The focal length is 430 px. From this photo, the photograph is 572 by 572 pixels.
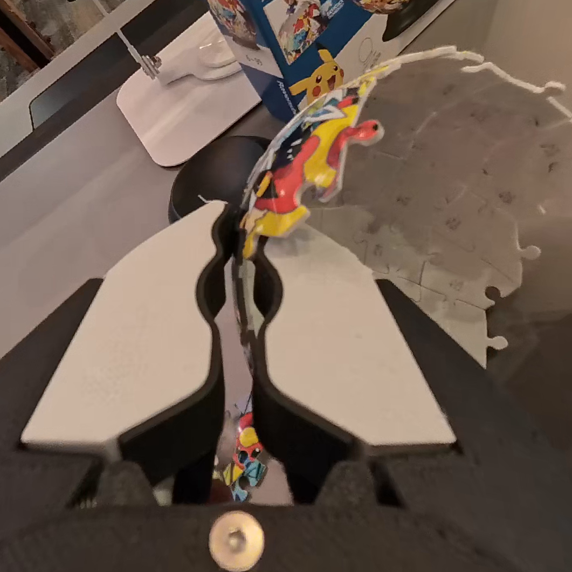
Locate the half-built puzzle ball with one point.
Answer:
[467, 165]

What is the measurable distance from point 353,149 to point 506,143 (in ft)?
0.18

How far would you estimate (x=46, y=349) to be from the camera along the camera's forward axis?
0.246ft

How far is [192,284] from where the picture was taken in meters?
0.09

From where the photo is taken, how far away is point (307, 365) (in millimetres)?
77

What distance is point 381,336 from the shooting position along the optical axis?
8.4 centimetres

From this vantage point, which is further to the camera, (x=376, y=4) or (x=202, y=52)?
(x=202, y=52)

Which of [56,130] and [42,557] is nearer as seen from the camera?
[42,557]

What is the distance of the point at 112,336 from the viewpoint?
7.8 centimetres

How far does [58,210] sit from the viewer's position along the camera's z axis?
1.170 ft

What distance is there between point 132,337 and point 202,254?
28mm

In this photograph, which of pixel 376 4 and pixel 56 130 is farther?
pixel 56 130

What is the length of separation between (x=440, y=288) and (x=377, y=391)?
13.8 centimetres

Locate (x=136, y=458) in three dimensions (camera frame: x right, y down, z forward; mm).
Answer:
(-23, 25, 66)

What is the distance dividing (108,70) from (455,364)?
1.616 feet

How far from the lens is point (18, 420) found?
64 millimetres

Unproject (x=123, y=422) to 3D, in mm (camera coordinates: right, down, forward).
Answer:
(-25, 20, 66)

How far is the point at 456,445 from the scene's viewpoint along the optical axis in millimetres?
69
